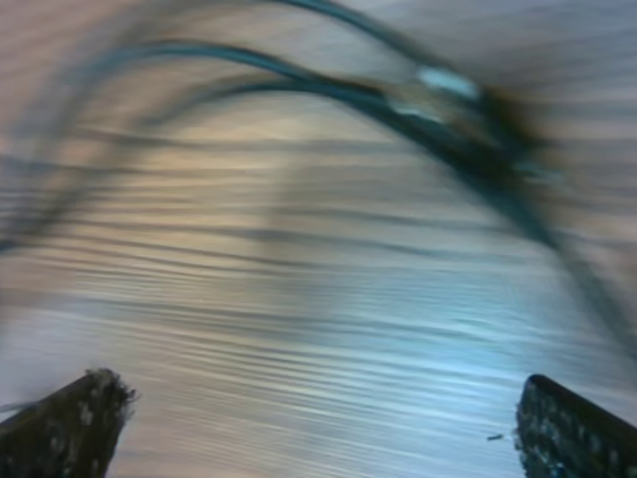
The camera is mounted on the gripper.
Does point (185,61) fall at a range of less than 31 cm from the camera? yes
Please report the distance between the lens and point (312,102). Round it. Answer in a sentence. Relative to the camera, point (312,102) sits at a depth of 13 cm.
Judge whether point (311,113) lies more than 20 cm away from the camera. no
Given 20 cm, is point (588,153) nearer the camera than that? yes
